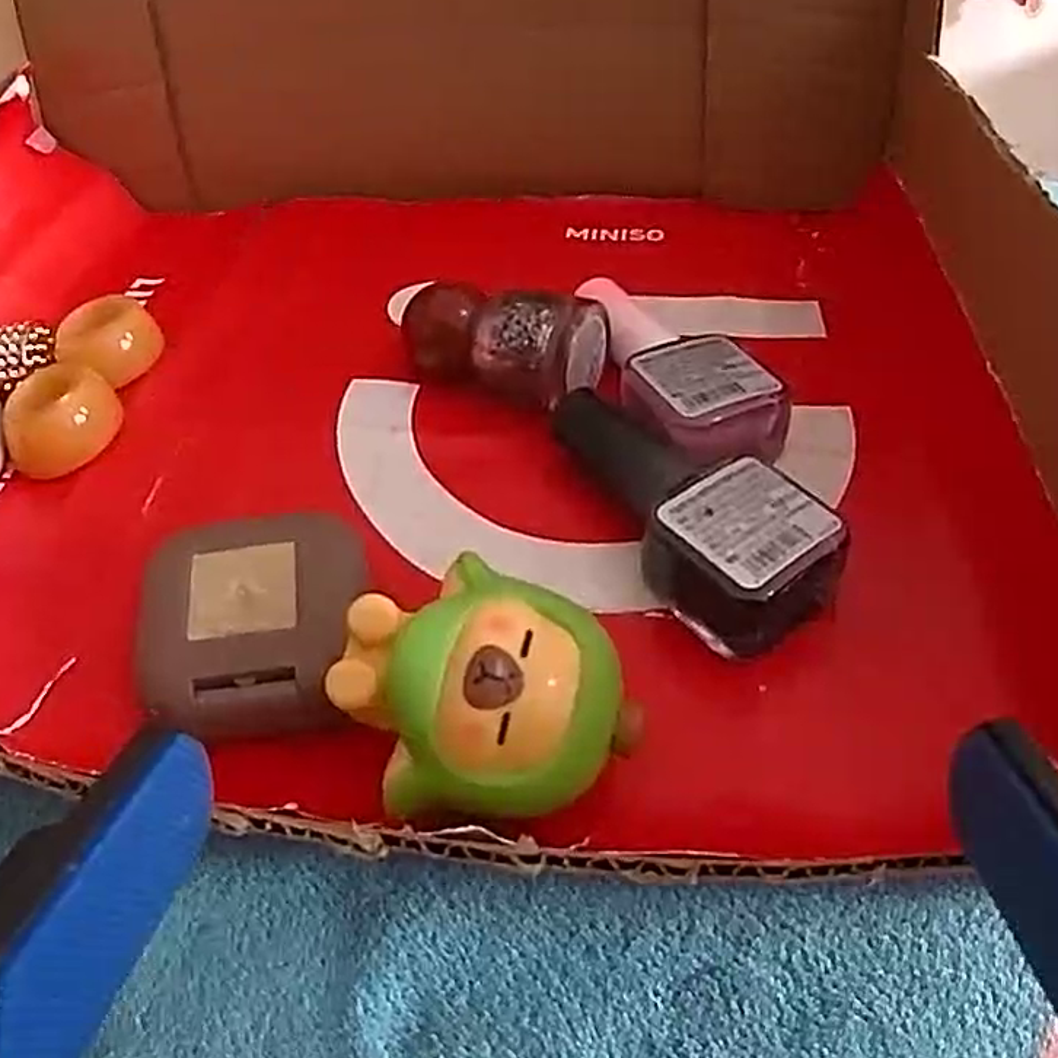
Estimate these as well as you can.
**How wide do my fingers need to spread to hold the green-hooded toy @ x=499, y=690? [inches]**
1.5 inches

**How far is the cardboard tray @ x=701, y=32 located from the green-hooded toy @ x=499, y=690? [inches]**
9.6 inches

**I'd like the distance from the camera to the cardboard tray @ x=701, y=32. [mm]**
282 millimetres

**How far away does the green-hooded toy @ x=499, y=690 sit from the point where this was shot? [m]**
0.135 metres

